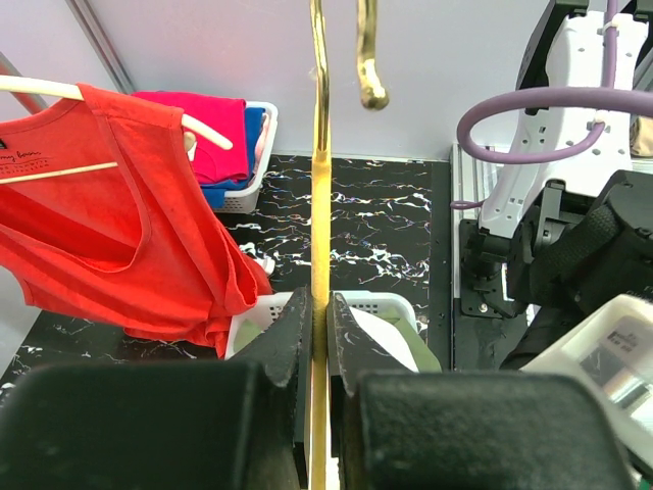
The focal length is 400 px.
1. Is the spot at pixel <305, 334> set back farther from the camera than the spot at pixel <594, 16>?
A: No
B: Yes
A: No
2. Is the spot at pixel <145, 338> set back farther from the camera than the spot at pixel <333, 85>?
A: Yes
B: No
B: No
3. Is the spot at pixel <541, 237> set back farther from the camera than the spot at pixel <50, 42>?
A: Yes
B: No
B: No
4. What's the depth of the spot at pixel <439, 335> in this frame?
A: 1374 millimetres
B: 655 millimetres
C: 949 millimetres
B: 655 millimetres
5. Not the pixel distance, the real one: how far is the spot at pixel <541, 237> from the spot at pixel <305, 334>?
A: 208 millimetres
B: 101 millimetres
A: 208 millimetres
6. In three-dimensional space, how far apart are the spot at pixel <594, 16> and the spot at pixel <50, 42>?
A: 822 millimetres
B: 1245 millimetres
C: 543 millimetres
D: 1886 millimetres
A: 822 millimetres
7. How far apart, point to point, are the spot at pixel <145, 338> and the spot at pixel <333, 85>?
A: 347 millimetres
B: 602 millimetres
B: 602 millimetres
